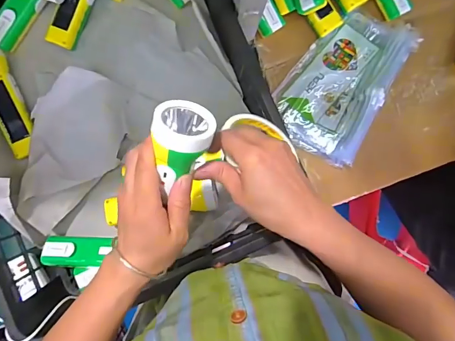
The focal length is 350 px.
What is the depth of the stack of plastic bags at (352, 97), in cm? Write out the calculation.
Opposite edges: (374, 18), (301, 148)
Physical size ≈ 24.1 cm
Size in the image = √((374 - 301)² + (148 - 18)²) = 149 px
Distance = focal length · physical size / size in the image = 350 · 24.1 / 149 = 56.6 cm
